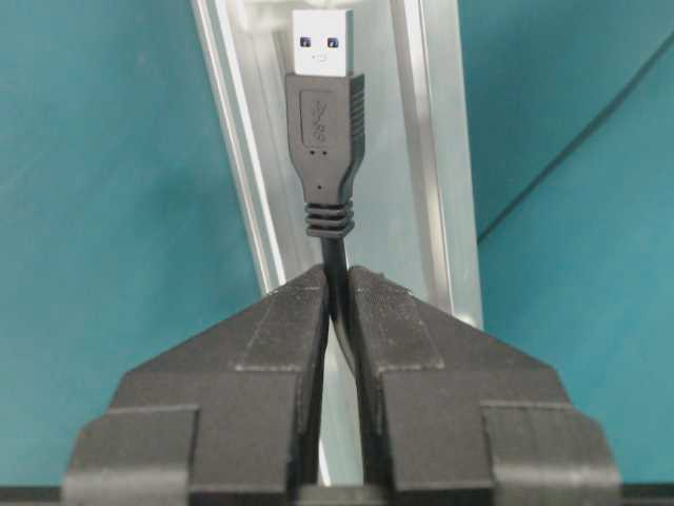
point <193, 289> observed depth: 20 centimetres.
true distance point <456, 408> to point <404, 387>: 1 centimetre.
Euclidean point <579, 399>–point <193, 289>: 14 centimetres.
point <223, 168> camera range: 19 centimetres.
